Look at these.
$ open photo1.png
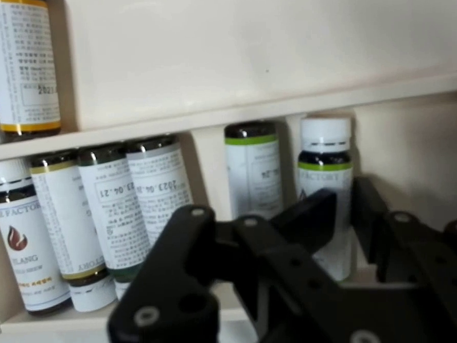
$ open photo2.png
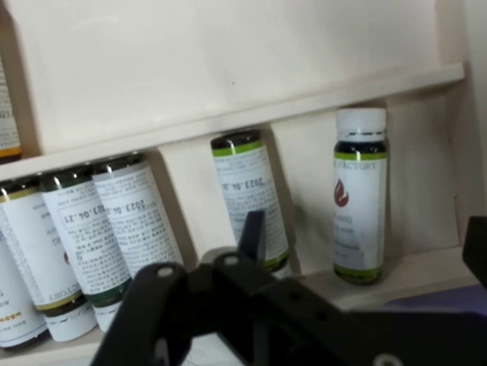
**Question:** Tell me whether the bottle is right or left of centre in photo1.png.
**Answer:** Left.

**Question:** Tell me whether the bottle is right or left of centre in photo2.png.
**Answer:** Right.

